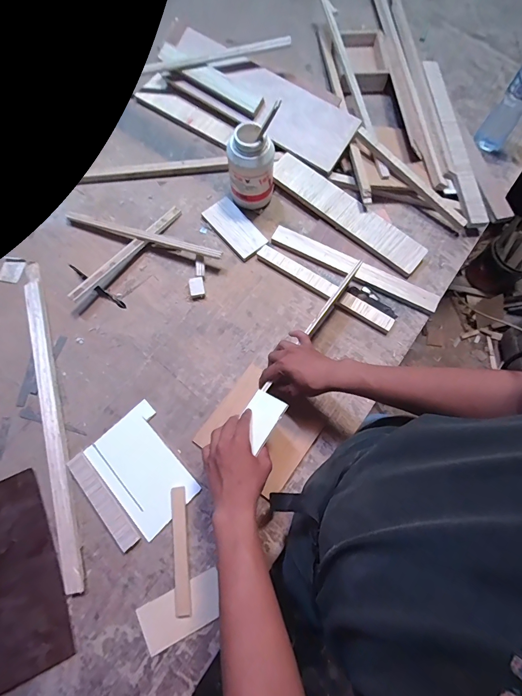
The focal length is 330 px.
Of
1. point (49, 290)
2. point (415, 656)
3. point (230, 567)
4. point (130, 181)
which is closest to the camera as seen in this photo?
point (415, 656)

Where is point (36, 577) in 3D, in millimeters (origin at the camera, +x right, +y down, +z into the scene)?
(-379, 386, 554)

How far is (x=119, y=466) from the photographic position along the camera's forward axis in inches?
23.94

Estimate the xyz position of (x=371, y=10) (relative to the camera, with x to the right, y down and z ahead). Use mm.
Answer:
(346, -1053, 1027)

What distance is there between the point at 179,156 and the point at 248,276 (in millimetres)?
395

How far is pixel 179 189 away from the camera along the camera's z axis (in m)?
0.81

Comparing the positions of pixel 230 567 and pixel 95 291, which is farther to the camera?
pixel 95 291

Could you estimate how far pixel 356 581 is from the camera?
26.4 centimetres

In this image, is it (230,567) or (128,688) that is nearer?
(230,567)

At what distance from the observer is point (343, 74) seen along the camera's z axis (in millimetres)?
885

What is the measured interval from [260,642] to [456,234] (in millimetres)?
843

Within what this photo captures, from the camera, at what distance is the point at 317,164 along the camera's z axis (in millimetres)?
784

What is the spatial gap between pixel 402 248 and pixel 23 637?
0.99m

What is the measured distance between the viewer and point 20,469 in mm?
606

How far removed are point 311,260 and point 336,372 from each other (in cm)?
32.7

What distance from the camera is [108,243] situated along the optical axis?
780 millimetres

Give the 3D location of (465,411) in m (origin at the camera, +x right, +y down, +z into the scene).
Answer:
(0.245, 0.076, 0.395)

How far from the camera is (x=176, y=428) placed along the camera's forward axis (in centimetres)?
63.1

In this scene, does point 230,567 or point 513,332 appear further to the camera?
point 513,332

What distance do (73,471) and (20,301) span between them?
39.8 cm

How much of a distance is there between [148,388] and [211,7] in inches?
46.14

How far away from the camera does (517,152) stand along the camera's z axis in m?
0.83

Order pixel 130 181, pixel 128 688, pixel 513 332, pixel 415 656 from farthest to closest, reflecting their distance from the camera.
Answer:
1. pixel 513 332
2. pixel 130 181
3. pixel 128 688
4. pixel 415 656
